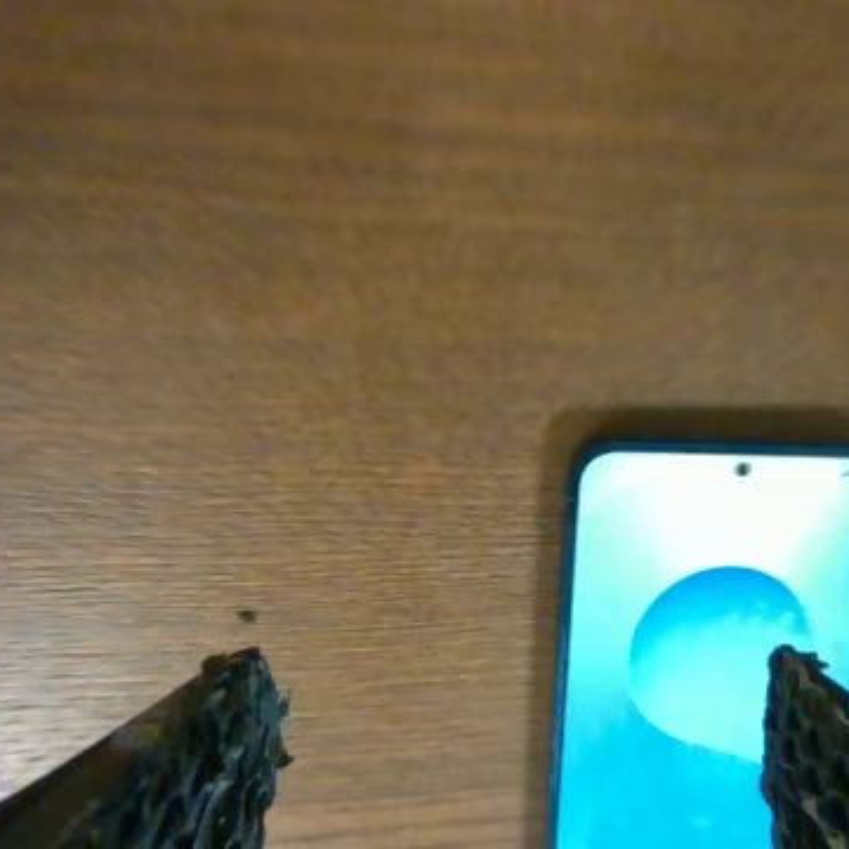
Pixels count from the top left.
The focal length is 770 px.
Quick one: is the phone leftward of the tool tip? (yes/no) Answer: no
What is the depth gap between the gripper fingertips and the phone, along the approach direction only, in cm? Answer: 7.3 centimeters
